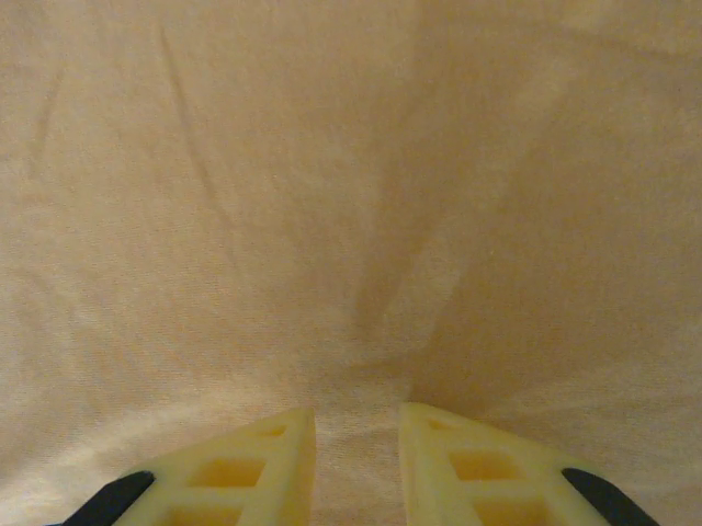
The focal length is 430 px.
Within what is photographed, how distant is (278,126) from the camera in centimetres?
9.1

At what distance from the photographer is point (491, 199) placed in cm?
8.2

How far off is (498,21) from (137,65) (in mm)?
78

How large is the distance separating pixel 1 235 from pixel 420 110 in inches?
4.67

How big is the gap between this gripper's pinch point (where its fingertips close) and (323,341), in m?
0.020

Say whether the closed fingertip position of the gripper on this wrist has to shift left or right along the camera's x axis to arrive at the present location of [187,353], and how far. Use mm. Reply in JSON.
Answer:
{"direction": "left", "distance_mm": 43}

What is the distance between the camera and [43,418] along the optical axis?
128mm

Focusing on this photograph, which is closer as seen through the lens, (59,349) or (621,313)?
(621,313)

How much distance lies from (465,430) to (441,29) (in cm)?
7.4

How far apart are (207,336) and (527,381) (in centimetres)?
7.4

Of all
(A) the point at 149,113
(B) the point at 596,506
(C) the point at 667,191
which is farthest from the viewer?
(A) the point at 149,113

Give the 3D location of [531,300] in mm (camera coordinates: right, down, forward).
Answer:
(35, 7, 84)

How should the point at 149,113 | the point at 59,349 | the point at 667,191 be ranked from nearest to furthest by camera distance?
the point at 667,191
the point at 149,113
the point at 59,349

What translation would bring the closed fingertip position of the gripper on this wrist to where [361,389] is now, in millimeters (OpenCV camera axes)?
(1, -7, 4)

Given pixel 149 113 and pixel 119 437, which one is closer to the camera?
pixel 149 113

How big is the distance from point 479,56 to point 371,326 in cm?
5.8

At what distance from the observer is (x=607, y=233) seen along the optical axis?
3.08 inches

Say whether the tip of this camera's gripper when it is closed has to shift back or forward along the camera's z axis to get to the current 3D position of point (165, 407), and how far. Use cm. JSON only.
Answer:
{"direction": "forward", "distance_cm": 2.1}

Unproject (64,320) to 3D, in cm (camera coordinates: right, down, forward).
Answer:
(-8.0, 1.6, 11.8)

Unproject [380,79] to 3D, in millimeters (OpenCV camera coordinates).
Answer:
(5, -36, 84)

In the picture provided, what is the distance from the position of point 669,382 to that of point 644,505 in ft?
0.089

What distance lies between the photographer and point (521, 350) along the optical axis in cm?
8.6

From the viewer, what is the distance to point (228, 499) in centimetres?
5.8

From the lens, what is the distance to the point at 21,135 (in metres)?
0.110

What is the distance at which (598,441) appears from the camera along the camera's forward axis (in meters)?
0.086

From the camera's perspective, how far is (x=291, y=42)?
8.7 cm

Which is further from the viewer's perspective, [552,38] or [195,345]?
[195,345]
